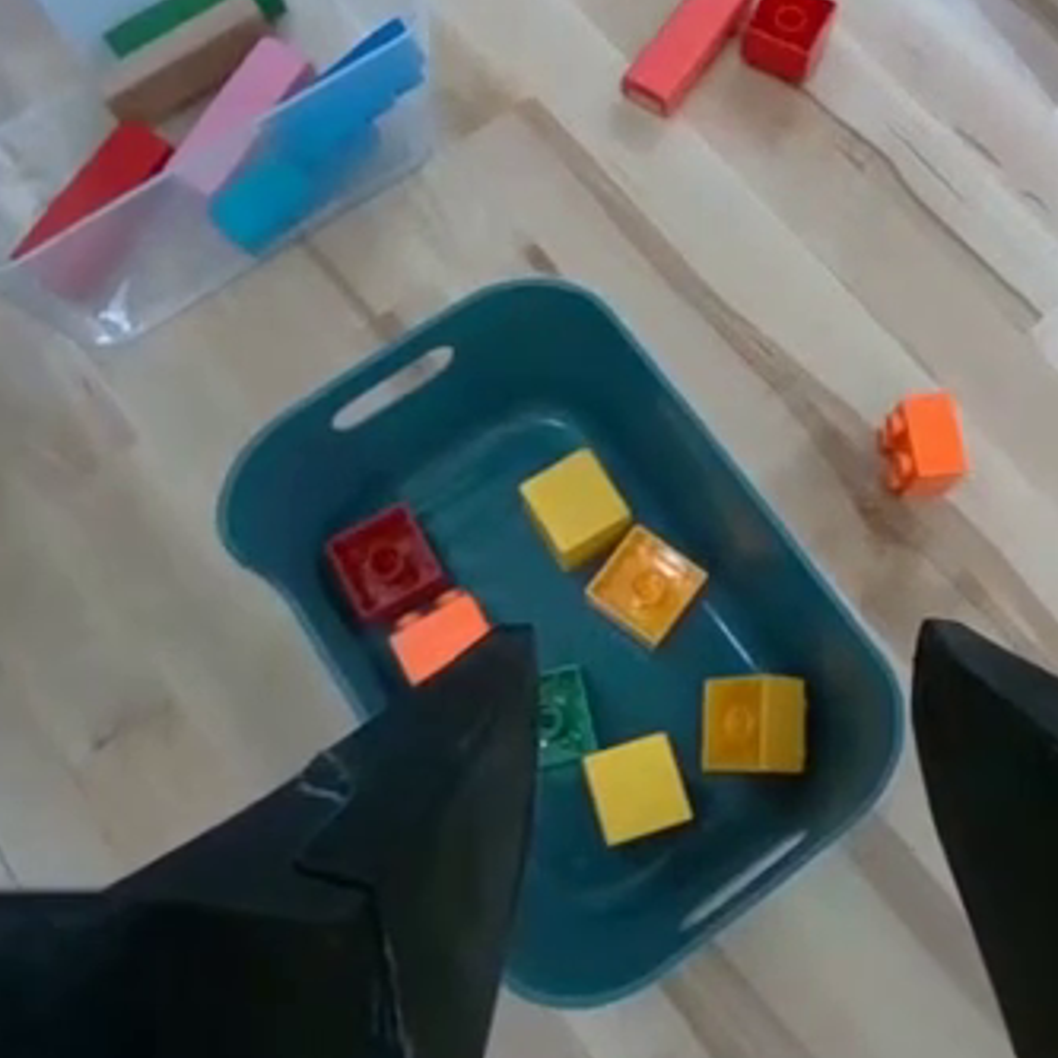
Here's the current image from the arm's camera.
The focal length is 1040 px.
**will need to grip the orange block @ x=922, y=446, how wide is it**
3.0cm

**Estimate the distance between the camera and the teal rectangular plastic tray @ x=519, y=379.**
39.1cm

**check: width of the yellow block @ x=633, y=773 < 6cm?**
yes

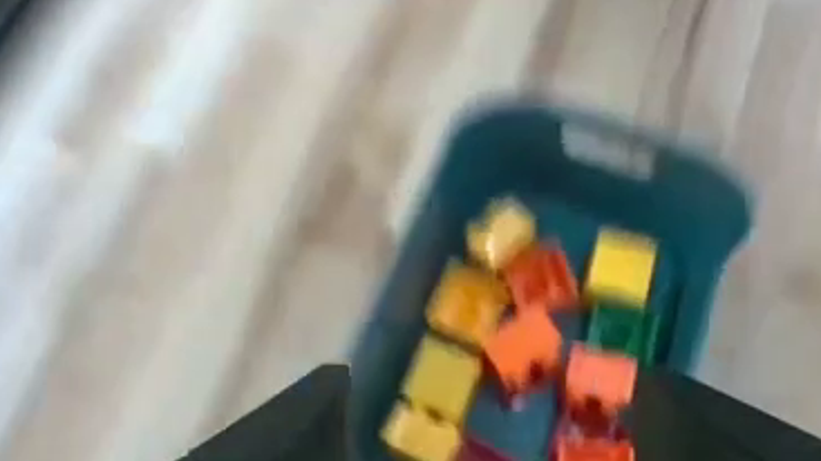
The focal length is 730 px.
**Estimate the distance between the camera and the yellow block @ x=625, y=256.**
36.5cm

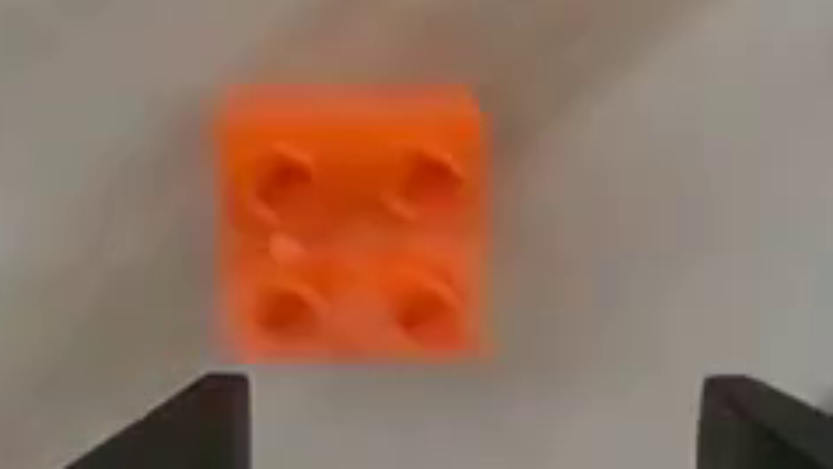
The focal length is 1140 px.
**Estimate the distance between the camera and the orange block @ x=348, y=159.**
12.8cm

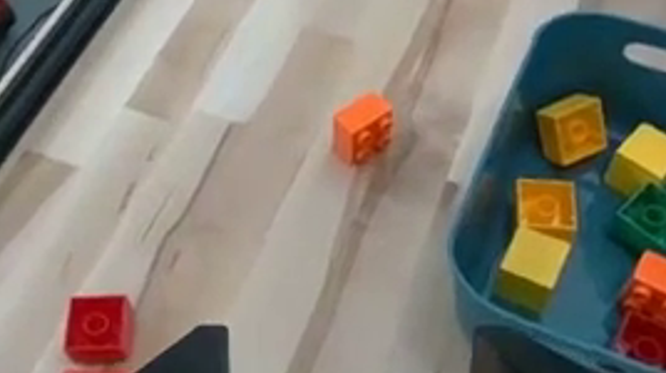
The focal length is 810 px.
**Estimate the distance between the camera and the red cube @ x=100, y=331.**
43.5cm

